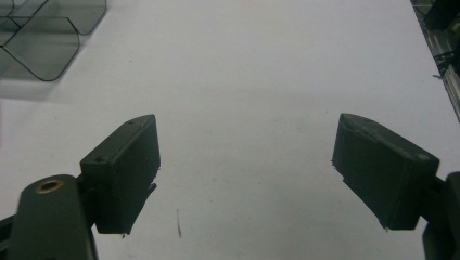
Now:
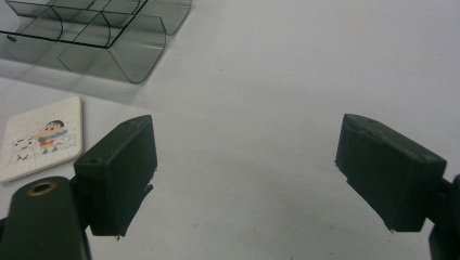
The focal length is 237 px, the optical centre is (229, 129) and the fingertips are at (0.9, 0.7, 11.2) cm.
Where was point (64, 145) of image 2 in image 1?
out of view
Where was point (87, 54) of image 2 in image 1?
out of view
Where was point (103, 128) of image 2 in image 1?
[17, 126]
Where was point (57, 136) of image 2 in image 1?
out of view
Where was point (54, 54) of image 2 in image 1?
out of view
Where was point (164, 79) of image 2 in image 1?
[78, 75]
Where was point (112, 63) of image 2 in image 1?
[14, 62]
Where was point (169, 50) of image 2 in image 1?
[85, 48]
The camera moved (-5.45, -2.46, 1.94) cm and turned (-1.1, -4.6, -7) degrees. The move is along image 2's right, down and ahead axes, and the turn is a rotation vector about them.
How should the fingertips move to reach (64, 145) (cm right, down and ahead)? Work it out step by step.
Same point in image 1: out of view, so can't triangulate
Depth ≈ 16.3 cm
Right of the camera ≈ -11.5 cm
Down from the camera ≈ 1.1 cm
From the fingertips = (right, down, depth) − fingertips = (-11.5, 1.1, 16.3) − (0.9, 0.7, 11.2) = (-12.4, 0.4, 5.1) cm
Would closing now pinch that exact spot? no
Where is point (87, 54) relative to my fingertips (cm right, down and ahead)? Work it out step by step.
Same point in image 1: out of view, so can't triangulate
Depth ≈ 16.3 cm
Right of the camera = (x − centre x) × depth ÷ focal length = (87 − 229) × 16.3 ÷ 237 = -9.8 cm
Down from the camera = (y − centre y) × depth ÷ focal length = (54 − 129) × 16.3 ÷ 237 = -5.2 cm
From the fingertips = (right, down, depth) − fingertips = (-9.8, -5.2, 16.3) − (0.9, 0.7, 11.2) = (-10.7, -5.9, 5.1) cm
Would closing now pinch that exact spot? no
